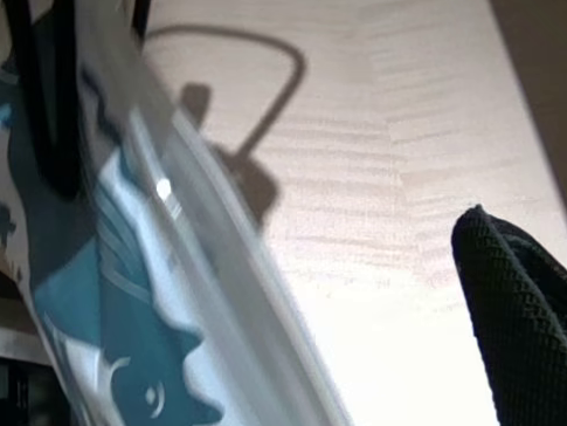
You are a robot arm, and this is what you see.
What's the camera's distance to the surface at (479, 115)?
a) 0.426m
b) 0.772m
a) 0.426m

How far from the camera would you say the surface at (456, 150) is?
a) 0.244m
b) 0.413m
b) 0.413m

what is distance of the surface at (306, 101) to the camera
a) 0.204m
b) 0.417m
b) 0.417m

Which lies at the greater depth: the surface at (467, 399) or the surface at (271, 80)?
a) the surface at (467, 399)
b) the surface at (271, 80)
b) the surface at (271, 80)

